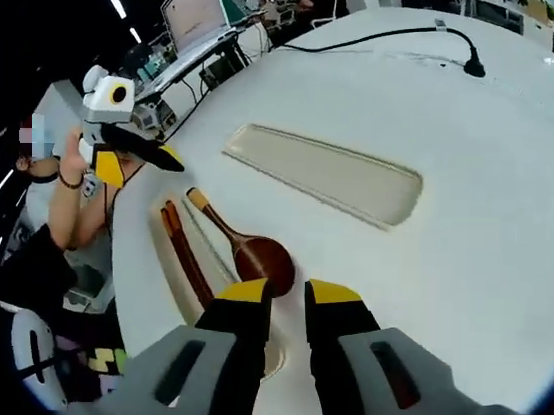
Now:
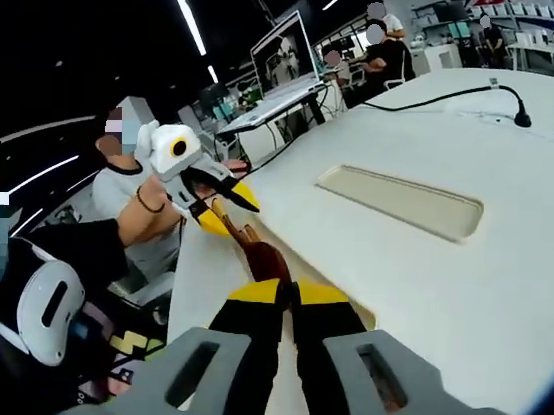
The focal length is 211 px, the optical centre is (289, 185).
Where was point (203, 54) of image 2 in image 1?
[123, 17]
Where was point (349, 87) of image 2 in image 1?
[277, 27]
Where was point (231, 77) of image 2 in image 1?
[154, 34]
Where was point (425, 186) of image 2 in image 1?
[349, 150]
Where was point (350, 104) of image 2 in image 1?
[274, 45]
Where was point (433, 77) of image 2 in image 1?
[366, 14]
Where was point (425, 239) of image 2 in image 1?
[348, 226]
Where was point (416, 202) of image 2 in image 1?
[337, 173]
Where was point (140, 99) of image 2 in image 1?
[65, 81]
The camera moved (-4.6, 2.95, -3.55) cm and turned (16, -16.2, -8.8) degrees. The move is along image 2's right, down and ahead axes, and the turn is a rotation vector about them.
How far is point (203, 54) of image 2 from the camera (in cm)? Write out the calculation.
Same point in image 1: (123, 17)
Lens distortion: too large to triangulate
Depth by eye ≈ 377.3 cm
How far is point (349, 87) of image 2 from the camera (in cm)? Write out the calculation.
Same point in image 1: (277, 27)
Lens distortion: too large to triangulate
Depth by eye ≈ 217.7 cm
